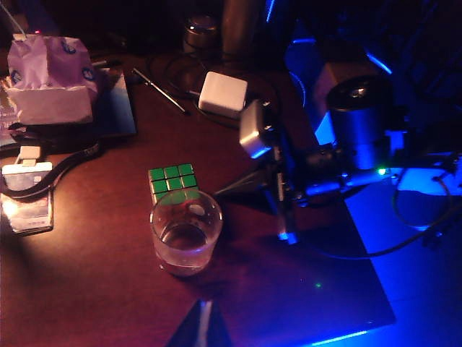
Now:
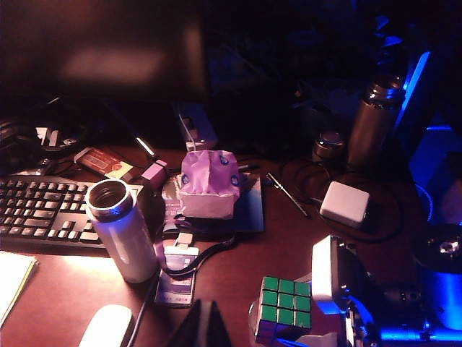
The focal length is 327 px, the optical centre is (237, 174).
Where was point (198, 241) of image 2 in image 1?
[49, 154]
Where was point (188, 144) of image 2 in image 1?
[16, 36]
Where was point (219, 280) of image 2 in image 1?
[86, 193]
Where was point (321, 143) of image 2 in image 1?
[191, 28]
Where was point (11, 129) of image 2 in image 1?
out of view
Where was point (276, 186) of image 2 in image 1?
[145, 82]
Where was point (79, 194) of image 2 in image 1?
out of view
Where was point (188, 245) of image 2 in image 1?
[36, 160]
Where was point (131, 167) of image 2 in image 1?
out of view
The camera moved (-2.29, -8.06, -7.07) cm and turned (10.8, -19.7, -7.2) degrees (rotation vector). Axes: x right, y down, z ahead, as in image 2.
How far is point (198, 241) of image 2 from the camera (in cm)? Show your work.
In image 1: (49, 154)
Lens distortion: small
Without the rotation = (49, 154) rotated by (-10.8, 19.7, 7.2) degrees = (178, 201)
Shift in y = 201 - 241 = -40 px
Pixels from centre = 201 - 174 = 27 px
Depth = (focal length × move down - pixels from centre × move ahead) / shift = (327 × (-8.06) - 27 × (-7.07)) / (-40) = (-2635.62 - (-190.89)) / (-40) = -2444.73 / (-40) = 61.1 cm
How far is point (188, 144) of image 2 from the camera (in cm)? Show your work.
In image 1: (16, 36)
Lens distortion: small
Without the rotation = (16, 36) rotated by (-10.8, 19.7, 7.2) degrees = (172, 103)
Shift in y = 103 - 144 = -41 px
Pixels from centre = 103 - 174 = -71 px
Depth = (focal length × move down - pixels from centre × move ahead) / shift = (327 × (-8.06) - (-71) × (-7.07)) / (-41) = (-2635.62 - 501.97) / (-41) = -3137.59 / (-41) = 76.5 cm
